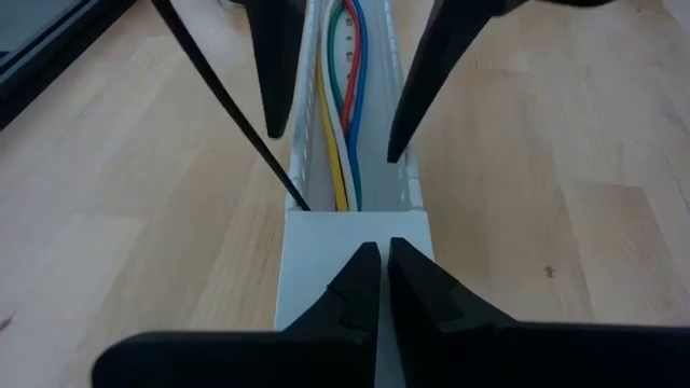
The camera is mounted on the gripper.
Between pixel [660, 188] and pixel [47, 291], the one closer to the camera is pixel [47, 291].
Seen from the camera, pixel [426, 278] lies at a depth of 3 in.
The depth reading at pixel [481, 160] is 8 in.
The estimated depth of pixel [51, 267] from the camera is 6 in.
